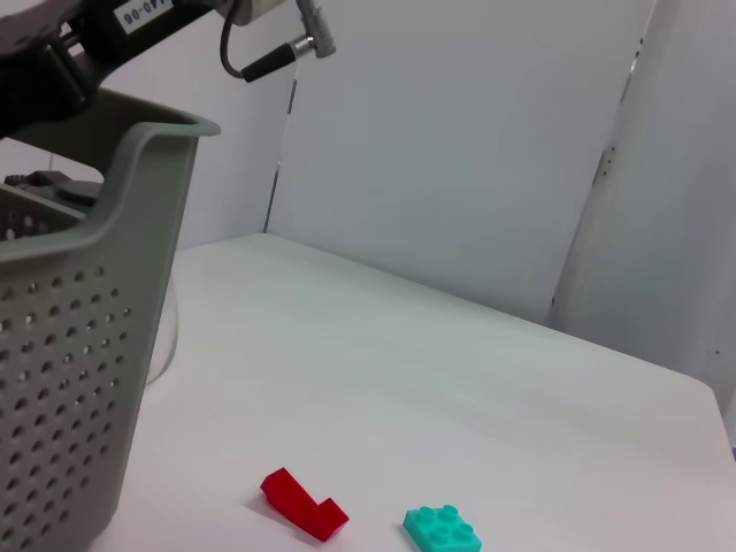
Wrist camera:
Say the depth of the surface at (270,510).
Approximately 38.2 centimetres.
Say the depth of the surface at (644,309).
Approximately 87.6 centimetres.
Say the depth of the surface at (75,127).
Approximately 33.8 centimetres.
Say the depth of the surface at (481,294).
Approximately 90.9 centimetres.
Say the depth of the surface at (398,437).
Approximately 49.7 centimetres.
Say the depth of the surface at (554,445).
Approximately 54.5 centimetres.
